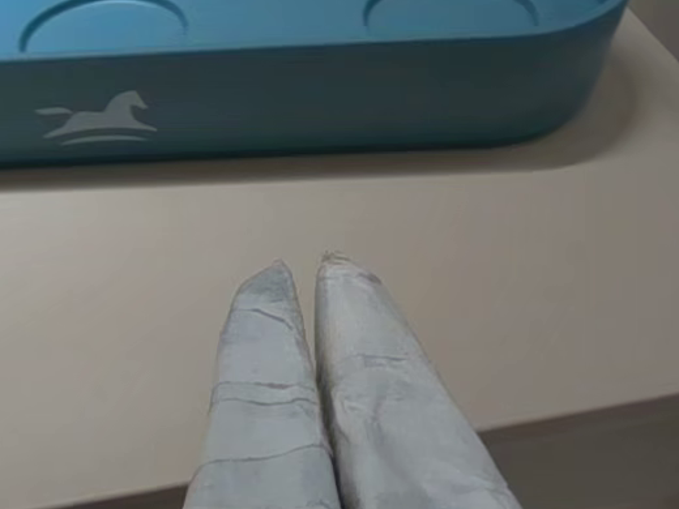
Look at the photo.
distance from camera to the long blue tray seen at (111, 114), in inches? It's about 12.2 inches away.
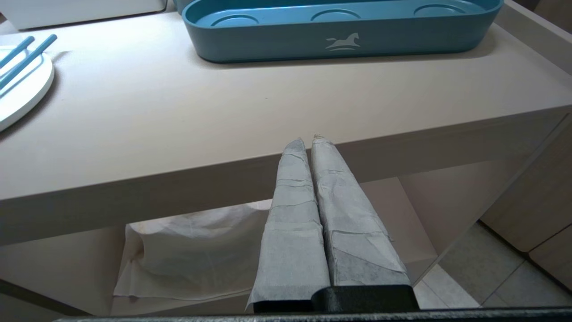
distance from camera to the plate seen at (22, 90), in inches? It's about 14.2 inches away.
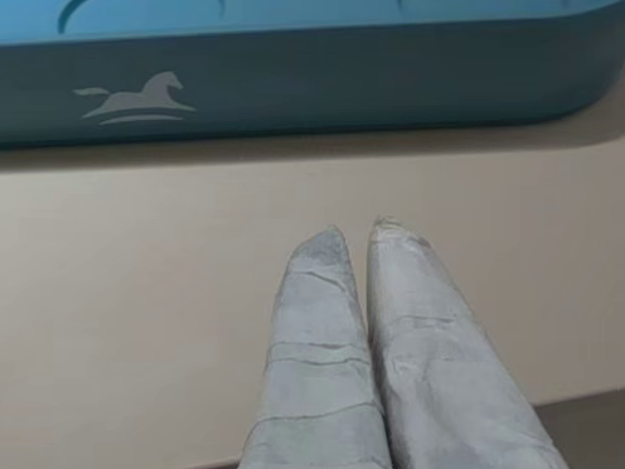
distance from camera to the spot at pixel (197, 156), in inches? It's about 12.7 inches away.
